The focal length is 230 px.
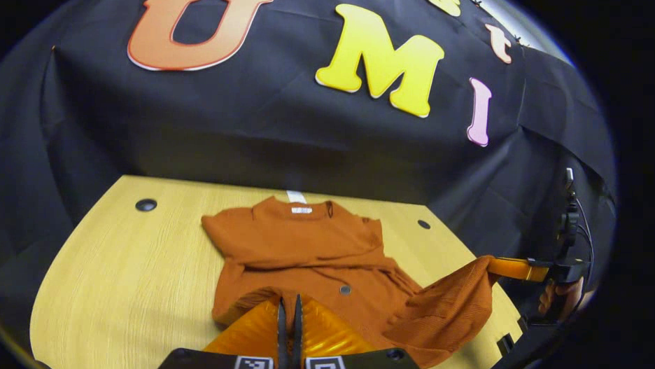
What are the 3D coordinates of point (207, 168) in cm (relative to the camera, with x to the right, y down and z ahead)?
(-30.7, -5.4, 51.8)

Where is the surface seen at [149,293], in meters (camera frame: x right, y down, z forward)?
(-0.248, 0.171, 0.204)

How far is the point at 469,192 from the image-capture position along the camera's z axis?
2.853 ft

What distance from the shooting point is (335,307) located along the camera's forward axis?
0.975 ft

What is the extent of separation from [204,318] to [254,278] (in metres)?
0.112

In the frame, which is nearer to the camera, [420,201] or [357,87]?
[357,87]

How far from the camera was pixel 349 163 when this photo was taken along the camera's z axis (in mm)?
623

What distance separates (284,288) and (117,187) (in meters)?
0.506

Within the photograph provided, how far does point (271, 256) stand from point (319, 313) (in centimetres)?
27.8

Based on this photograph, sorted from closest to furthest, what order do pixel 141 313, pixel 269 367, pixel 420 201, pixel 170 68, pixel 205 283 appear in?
pixel 269 367 < pixel 141 313 < pixel 205 283 < pixel 170 68 < pixel 420 201

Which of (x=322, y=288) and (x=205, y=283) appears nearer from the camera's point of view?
(x=205, y=283)

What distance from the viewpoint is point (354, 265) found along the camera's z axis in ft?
1.310

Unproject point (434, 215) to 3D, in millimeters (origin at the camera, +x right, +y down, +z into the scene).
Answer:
(442, 130, 836)

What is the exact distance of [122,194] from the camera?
368mm

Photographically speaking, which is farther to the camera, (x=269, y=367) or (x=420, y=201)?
(x=420, y=201)

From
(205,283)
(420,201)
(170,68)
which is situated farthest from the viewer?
(420,201)

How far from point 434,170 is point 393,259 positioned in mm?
454

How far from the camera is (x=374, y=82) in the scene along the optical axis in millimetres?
500

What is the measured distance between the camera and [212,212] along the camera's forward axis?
1.434ft

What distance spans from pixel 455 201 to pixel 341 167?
2.030 feet

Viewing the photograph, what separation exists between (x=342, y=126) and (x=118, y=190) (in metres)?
0.600

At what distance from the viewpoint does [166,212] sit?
377mm

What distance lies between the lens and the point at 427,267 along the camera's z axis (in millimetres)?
489
